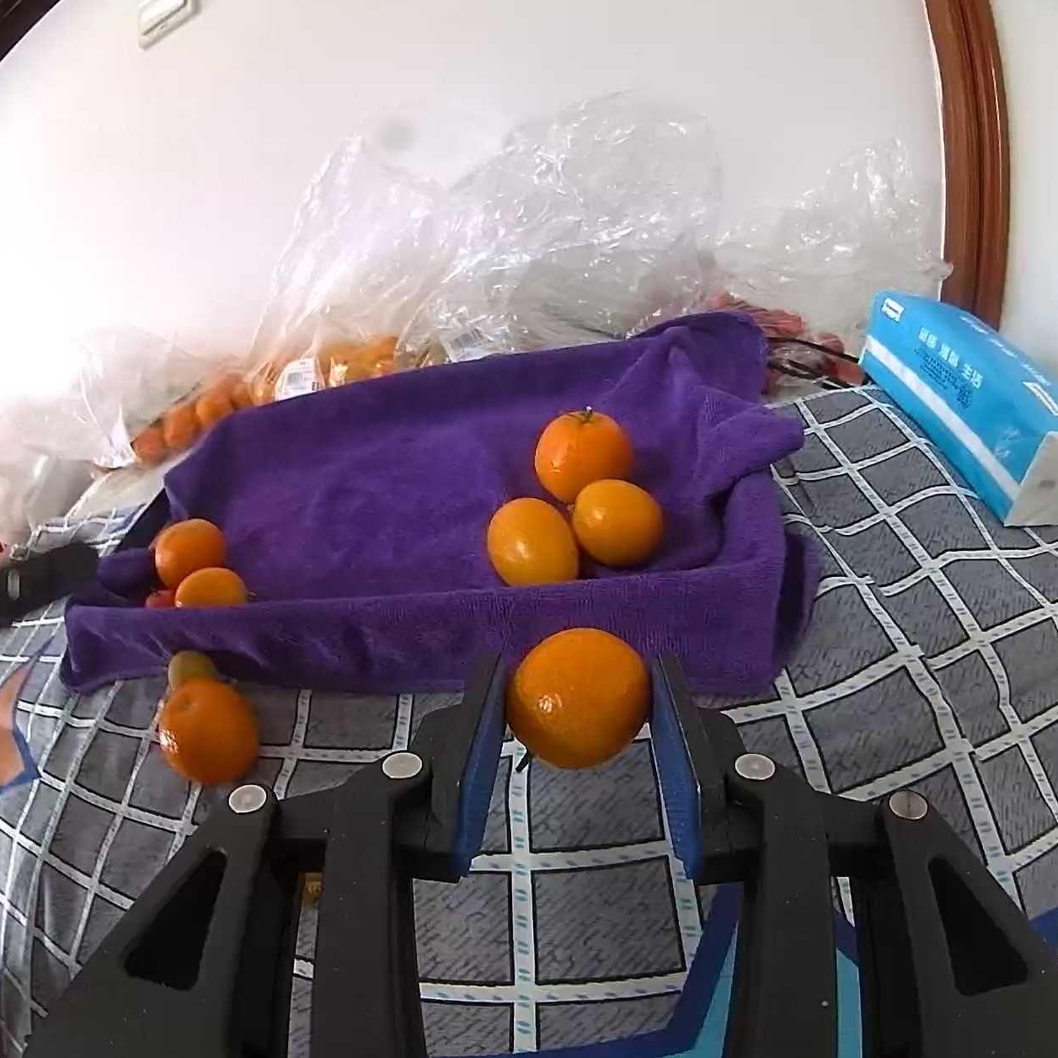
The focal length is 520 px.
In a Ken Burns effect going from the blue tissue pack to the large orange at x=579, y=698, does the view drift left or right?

left

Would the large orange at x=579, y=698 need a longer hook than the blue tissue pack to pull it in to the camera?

no

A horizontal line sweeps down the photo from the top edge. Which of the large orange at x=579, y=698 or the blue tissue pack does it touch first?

the blue tissue pack

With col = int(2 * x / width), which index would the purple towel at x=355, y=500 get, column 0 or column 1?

column 0

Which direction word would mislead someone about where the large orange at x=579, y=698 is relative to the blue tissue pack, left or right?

right

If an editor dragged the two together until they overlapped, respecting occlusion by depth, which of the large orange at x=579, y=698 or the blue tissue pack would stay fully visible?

the large orange

